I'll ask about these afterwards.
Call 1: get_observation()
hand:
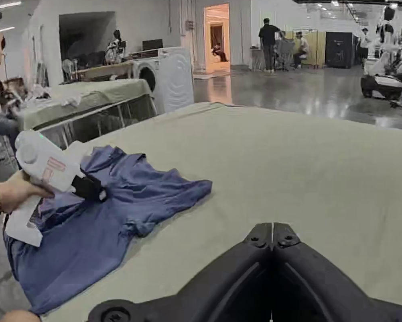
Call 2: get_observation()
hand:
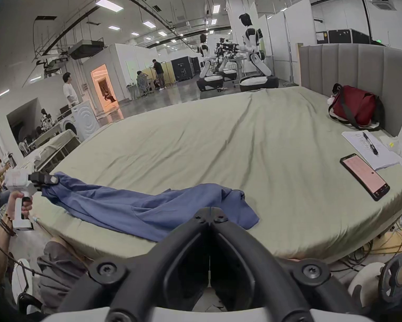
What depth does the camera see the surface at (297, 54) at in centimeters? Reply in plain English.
Looking through the camera, the surface at (297, 54) is about 81 centimeters away.
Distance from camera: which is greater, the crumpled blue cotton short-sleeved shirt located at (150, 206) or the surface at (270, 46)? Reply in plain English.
Between the crumpled blue cotton short-sleeved shirt located at (150, 206) and the surface at (270, 46), the one lying at greater depth is the surface at (270, 46).
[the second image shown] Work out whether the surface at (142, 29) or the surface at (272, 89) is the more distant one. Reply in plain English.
Of the surface at (142, 29) and the surface at (272, 89), the camera is farther from the surface at (142, 29).
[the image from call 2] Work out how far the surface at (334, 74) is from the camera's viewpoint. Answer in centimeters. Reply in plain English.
From the lens, the surface at (334, 74) is about 51 centimeters away.
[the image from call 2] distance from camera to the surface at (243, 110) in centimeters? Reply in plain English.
Judging by eye, the surface at (243, 110) is 72 centimeters from the camera.
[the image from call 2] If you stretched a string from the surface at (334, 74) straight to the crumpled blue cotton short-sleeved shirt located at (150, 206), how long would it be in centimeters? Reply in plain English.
The real-world distance between the surface at (334, 74) and the crumpled blue cotton short-sleeved shirt located at (150, 206) is approximately 106 centimeters.
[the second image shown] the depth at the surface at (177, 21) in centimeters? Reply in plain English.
Along the camera's viewing axis, the surface at (177, 21) is 539 centimeters out.
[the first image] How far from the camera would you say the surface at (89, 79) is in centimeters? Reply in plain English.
The surface at (89, 79) sits 303 centimeters from the camera.
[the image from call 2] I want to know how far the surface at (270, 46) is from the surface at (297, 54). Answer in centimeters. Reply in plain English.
The distance from the surface at (270, 46) to the surface at (297, 54) is 321 centimeters.
